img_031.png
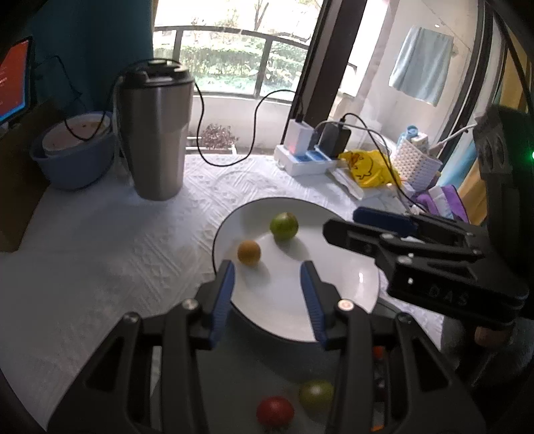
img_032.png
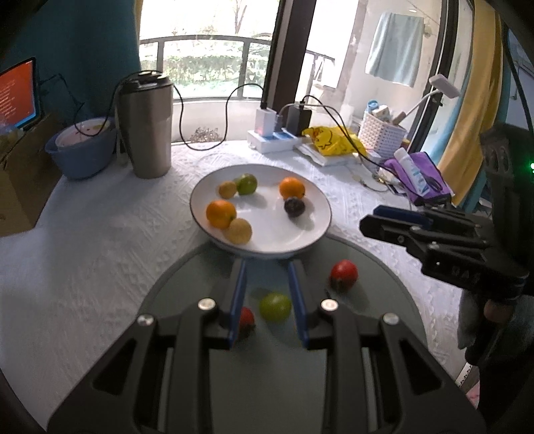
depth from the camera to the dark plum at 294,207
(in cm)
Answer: around 25.5 cm
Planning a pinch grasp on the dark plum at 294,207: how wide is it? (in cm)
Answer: around 2.7 cm
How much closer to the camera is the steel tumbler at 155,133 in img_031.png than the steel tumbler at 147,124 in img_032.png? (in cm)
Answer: 5.6 cm
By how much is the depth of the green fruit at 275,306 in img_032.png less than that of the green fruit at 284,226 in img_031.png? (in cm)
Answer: 6.1 cm
